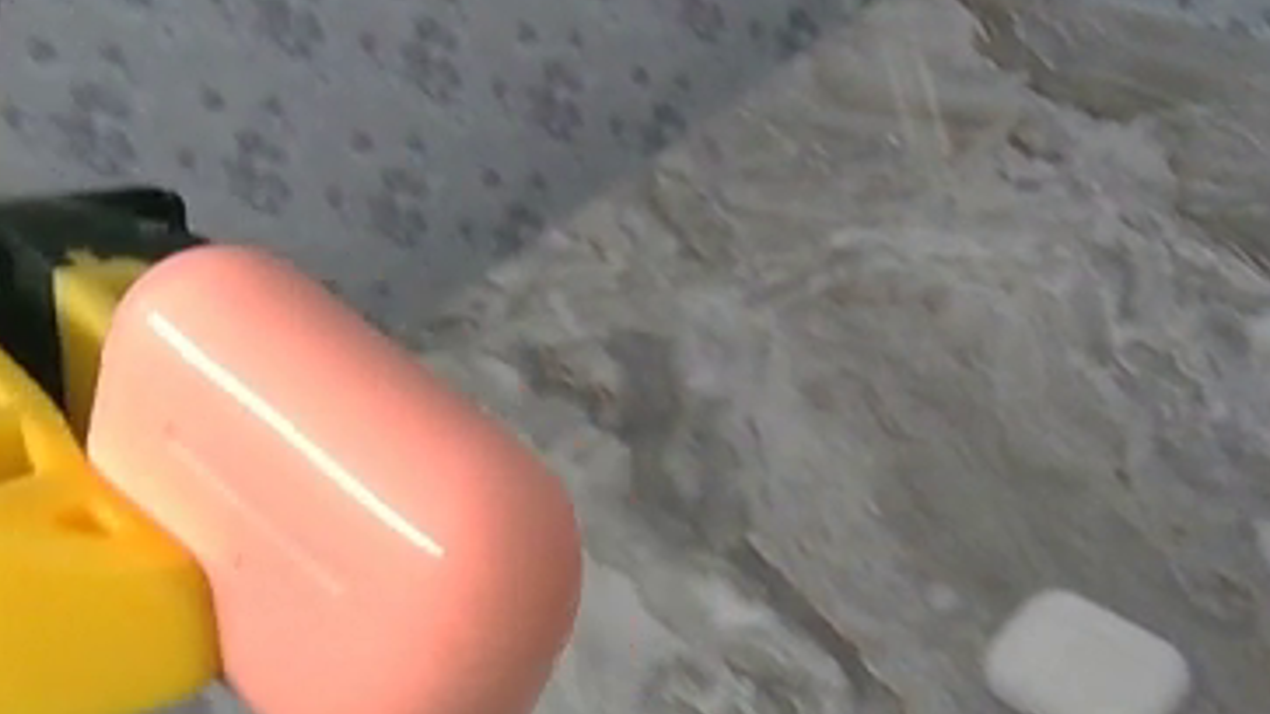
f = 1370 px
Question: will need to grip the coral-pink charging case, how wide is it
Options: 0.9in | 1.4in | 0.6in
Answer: 1.4in

